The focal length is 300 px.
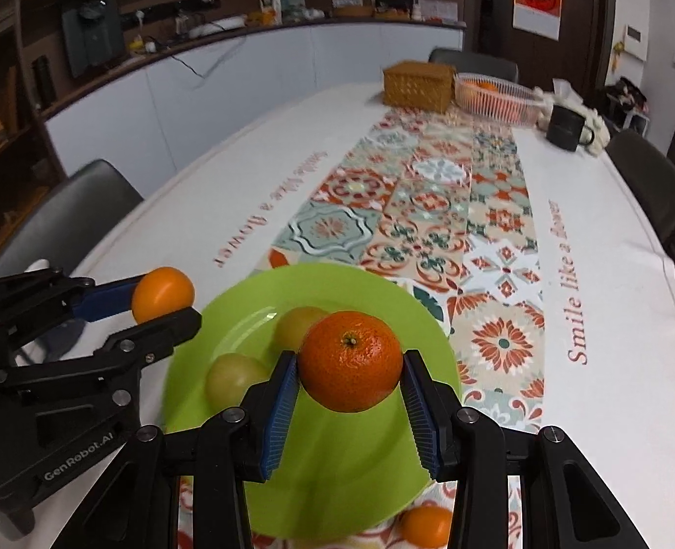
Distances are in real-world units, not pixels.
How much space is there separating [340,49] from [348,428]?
1917 mm

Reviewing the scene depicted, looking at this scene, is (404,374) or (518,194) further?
(518,194)

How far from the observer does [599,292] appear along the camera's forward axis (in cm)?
24.6

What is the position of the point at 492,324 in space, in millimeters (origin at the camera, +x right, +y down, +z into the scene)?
(135, 44, 238)

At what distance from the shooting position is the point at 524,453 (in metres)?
0.058

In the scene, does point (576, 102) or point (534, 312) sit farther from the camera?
point (576, 102)

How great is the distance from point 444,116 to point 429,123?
0.076 metres

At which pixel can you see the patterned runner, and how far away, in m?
(423, 214), 0.344 m

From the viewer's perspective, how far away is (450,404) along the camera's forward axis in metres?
0.077

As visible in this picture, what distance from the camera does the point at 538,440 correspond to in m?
0.058

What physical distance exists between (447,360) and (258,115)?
143.4cm

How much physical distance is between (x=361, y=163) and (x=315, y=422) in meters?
0.369

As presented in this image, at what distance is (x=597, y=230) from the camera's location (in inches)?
12.44

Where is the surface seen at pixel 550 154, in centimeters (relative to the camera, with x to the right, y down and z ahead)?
(44.2, -25.4, 48.0)

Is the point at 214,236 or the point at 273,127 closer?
the point at 214,236

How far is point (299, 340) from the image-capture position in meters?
0.191

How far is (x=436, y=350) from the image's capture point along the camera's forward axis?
0.207m

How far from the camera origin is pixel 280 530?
12.9 centimetres
